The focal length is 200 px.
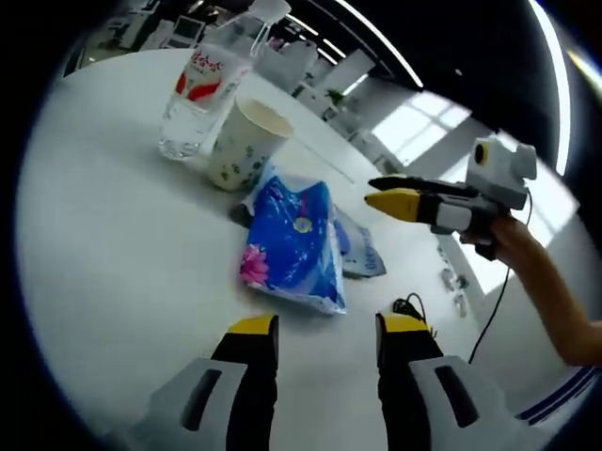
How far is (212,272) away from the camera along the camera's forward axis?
126 mm

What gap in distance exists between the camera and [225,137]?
0.141 m

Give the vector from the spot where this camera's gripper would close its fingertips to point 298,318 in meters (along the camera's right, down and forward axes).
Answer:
(-0.015, 0.023, 0.033)

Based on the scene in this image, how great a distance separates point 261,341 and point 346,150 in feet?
2.727

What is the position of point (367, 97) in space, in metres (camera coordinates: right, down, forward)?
(1.285, -3.623, 4.407)

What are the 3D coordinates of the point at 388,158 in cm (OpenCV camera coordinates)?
(113.3, -119.4, 298.2)

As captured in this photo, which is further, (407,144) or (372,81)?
(372,81)

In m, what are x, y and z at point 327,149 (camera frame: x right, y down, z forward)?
(0.025, -0.249, 0.575)

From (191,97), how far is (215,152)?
0.193ft

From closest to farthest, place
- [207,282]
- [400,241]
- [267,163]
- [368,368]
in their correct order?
[207,282] → [368,368] → [267,163] → [400,241]

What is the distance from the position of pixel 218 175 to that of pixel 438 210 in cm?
20.1

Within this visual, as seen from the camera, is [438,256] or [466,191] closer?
[466,191]

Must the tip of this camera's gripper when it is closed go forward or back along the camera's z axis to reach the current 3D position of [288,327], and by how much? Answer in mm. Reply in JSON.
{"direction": "forward", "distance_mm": 20}

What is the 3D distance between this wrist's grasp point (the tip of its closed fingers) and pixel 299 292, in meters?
0.027

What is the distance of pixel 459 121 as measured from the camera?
7.732 ft

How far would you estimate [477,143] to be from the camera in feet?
0.490

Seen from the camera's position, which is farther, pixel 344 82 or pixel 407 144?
pixel 344 82

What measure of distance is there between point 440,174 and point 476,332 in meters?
2.256

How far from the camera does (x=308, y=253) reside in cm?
17.2

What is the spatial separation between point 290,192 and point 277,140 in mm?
75

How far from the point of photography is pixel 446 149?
2.465m

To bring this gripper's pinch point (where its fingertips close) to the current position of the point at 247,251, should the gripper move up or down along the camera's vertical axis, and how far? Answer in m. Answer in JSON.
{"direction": "up", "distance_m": 0.035}

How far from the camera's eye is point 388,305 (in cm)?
27.7

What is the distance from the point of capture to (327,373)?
0.137 m

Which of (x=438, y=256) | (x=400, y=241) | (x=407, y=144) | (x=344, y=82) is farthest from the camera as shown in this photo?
(x=344, y=82)

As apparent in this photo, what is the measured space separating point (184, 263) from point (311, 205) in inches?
5.35

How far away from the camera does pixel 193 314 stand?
0.323 feet
